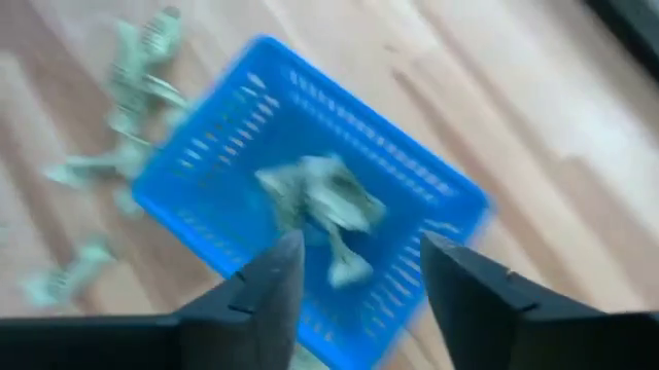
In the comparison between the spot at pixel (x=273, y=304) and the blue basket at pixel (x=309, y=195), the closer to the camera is the spot at pixel (x=273, y=304).
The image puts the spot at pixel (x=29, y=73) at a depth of 9.6 in.
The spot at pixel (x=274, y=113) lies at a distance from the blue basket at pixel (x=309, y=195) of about 2.6 in.
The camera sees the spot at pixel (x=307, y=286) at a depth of 8.4 in.
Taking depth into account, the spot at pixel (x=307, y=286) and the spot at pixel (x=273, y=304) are 5.9 in apart.
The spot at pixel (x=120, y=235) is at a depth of 8.9 in.
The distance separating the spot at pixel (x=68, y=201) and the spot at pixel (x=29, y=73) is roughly 4.1 in.
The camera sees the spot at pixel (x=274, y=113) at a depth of 8.8 in.
